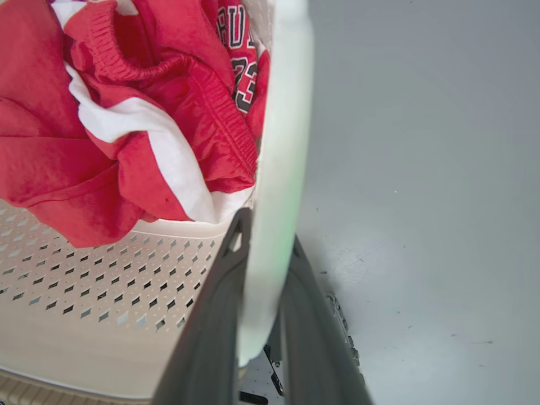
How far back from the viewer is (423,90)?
40.0cm

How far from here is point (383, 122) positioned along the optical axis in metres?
0.411

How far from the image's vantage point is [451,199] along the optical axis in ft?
1.364

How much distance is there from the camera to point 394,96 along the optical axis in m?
0.405

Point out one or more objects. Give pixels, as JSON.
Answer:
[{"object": "laundry basket", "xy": [37, 281]}, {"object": "crumpled red garment", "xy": [37, 145]}]

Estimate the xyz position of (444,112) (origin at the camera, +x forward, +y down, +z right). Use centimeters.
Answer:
(39.8, -12.7, 24.4)

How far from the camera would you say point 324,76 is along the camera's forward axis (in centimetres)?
41.2

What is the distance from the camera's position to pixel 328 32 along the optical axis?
0.403m

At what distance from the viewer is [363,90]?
40.6 centimetres

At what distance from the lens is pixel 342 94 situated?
413 mm

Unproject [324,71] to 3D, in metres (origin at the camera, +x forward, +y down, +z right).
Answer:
(0.410, -0.192, 0.079)
